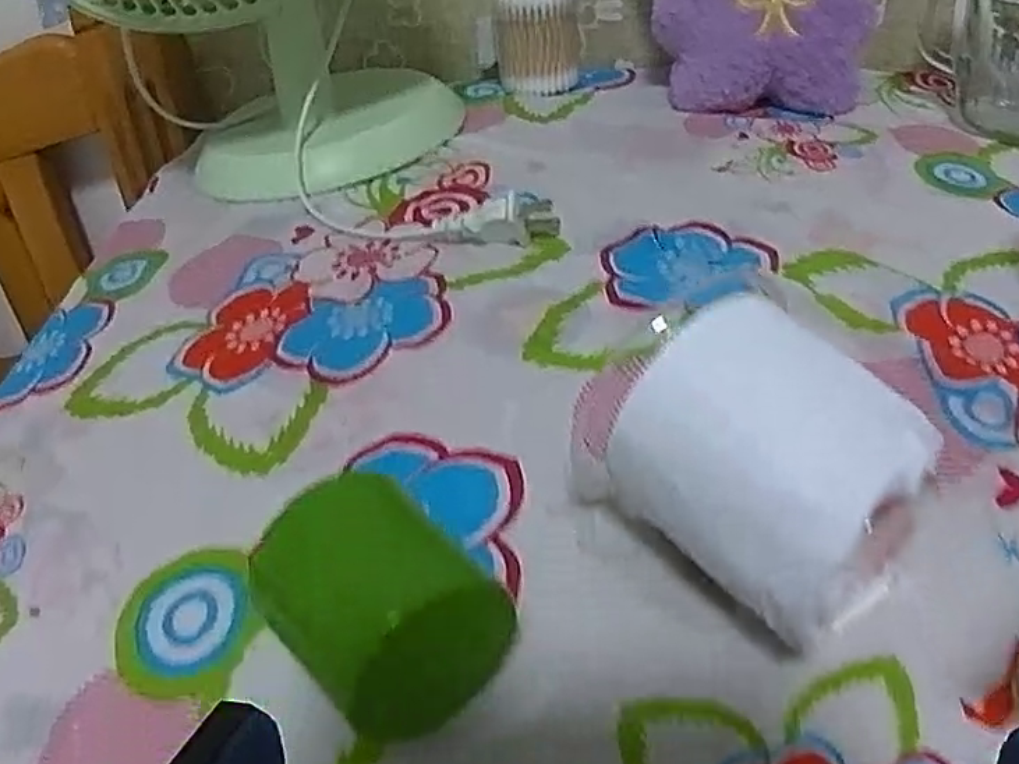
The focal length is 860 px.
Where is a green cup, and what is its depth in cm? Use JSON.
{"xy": [364, 590], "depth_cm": 18.0}
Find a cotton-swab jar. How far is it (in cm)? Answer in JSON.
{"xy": [535, 4], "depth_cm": 48.9}
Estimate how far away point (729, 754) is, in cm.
19.9
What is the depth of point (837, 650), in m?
0.220
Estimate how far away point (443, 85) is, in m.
0.509
